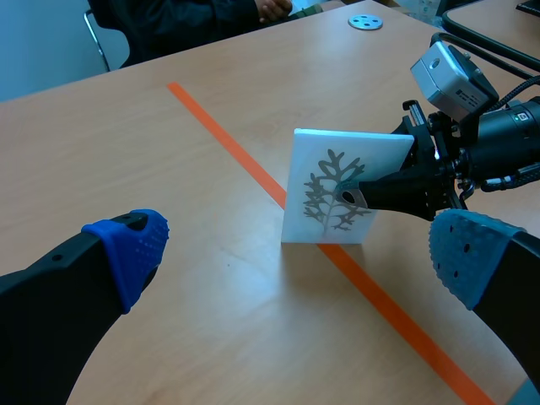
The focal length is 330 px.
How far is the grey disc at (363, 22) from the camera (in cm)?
69.9
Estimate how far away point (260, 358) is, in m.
0.281
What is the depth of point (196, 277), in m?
0.326
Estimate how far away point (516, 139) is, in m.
0.224
